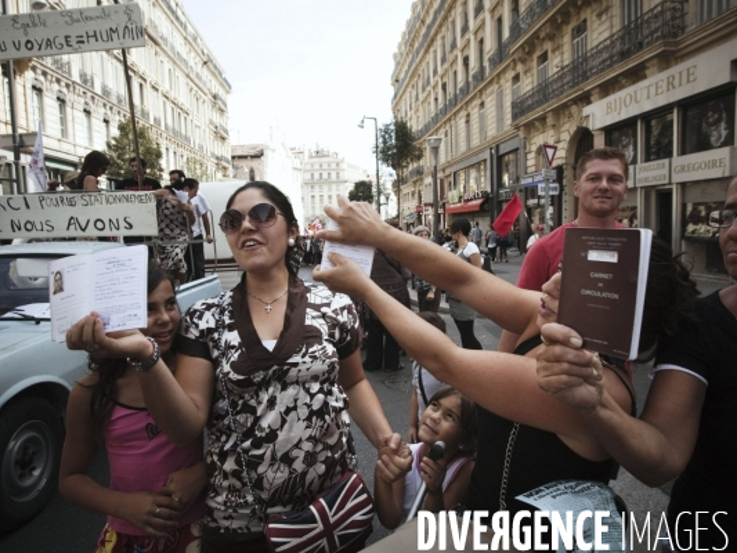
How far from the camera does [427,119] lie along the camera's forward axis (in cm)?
4517

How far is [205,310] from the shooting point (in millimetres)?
1761

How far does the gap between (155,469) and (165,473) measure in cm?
4

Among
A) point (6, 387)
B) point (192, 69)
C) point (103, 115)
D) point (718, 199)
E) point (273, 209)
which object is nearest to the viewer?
point (273, 209)

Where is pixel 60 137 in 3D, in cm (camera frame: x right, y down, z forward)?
(-1624, -731, 2563)

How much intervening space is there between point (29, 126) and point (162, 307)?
93.2ft

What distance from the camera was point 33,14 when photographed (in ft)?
14.2

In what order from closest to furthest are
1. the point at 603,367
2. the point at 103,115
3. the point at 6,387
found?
the point at 603,367, the point at 6,387, the point at 103,115

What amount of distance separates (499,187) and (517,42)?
26.1ft

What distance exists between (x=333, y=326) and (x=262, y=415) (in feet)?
1.30

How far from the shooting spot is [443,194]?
4193cm

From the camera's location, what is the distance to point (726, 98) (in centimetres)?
1255

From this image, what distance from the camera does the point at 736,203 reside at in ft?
4.80

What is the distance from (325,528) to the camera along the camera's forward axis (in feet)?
5.20

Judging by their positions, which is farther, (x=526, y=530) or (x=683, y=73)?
(x=683, y=73)

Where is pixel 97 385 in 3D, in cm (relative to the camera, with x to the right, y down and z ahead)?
(-98, 39, 175)

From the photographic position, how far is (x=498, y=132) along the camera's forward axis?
28083 millimetres

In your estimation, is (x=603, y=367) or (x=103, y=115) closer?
(x=603, y=367)

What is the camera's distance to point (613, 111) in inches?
645

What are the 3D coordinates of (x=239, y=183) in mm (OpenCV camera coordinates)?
(-3454, -2503, 13128)

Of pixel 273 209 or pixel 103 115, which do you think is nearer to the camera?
pixel 273 209

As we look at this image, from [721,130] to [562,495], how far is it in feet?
49.2

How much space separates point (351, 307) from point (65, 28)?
4.33m
